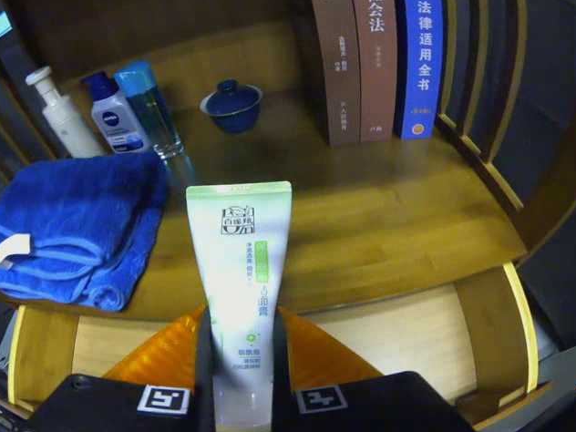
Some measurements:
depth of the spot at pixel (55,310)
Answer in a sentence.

The camera depth at the spot at pixel (55,310) is 8.2 inches.

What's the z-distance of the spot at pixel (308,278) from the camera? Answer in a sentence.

From the look of it, the spot at pixel (308,278) is 8.8 inches from the camera.

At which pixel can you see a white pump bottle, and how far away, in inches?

(62,116), 10.1 inches

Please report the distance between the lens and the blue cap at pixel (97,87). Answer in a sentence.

The camera depth at the blue cap at pixel (97,87) is 10.2 inches.

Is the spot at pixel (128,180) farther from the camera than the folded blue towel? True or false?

True.

